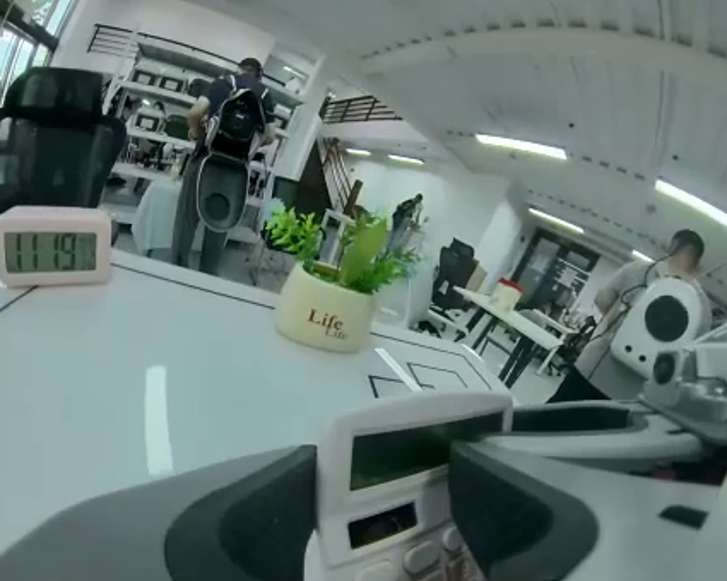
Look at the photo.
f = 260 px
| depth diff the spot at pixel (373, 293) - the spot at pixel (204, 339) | 7.9 cm |
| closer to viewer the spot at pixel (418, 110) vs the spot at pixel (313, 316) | the spot at pixel (313, 316) |
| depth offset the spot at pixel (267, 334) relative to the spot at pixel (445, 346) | -16.9 cm |
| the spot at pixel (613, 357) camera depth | 88.2 cm |
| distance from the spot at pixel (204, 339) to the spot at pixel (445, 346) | 38.9 cm |
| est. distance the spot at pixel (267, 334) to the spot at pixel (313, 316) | 5.9 cm |
